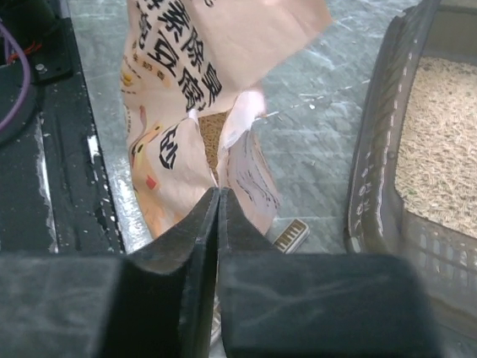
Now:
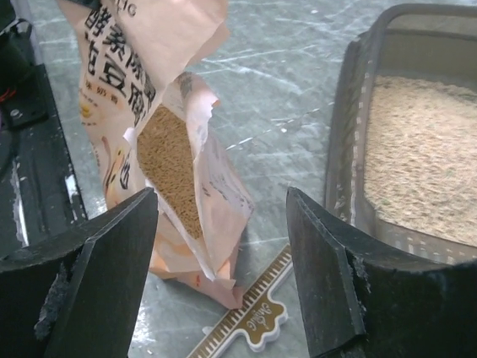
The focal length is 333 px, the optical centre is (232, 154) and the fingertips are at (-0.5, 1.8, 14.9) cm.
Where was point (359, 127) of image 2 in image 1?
[395, 112]
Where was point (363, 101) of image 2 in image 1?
[403, 84]
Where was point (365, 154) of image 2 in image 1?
[398, 141]
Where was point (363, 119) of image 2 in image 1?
[401, 103]
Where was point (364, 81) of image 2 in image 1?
[406, 62]
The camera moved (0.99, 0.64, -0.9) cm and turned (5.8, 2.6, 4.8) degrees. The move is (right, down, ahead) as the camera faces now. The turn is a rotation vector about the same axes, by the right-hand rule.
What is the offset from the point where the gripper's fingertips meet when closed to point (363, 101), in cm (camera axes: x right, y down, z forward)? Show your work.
Same point in image 1: (403, 84)
Lens distortion: small
Without the rotation = (403, 84) rotated by (-5.8, -2.6, -4.8) degrees = (377, 107)
Shift in x = 377 − 363 = 14 px
Pixels from centre = 377 − 232 = 145 px
Depth = (focal length × move right − pixels from centre × move ahead) / shift = (333 × 0.99 − 145 × (-0.9)) / 14 = (329.67 − (-130.5)) / 14 = 460.17 / 14 = 32.9 cm
Right of the camera = (x − centre x) × depth / focal length = (363 − 232) × 32.9 / 333 = 12.9 cm
Down from the camera = (y − centre y) × depth / focal length = (101 − 154) × 32.9 / 333 = -5.2 cm
Offset = (right, down, depth) − fingertips = (12.9, -5.2, 32.9) − (-0.5, 1.8, 14.9) = (13.4, -7.0, 18.0) cm
Would the fingertips close on that exact spot? no
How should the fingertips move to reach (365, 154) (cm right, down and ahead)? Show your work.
Same point in image 1: (398, 141)
Lens distortion: small, but the parallax is too slight for a reliable depth
Depth ≈ 29.9 cm
Right of the camera = (x − centre x) × depth / focal length = (365 − 232) × 29.9 / 333 = 11.9 cm
Down from the camera = (y − centre y) × depth / focal length = (154 − 154) × 29.9 / 333 = 0.0 cm
Offset = (right, down, depth) − fingertips = (11.9, 0.0, 29.9) − (-0.5, 1.8, 14.9) = (12.4, -1.8, 15.0) cm
Would the fingertips close on that exact spot? no
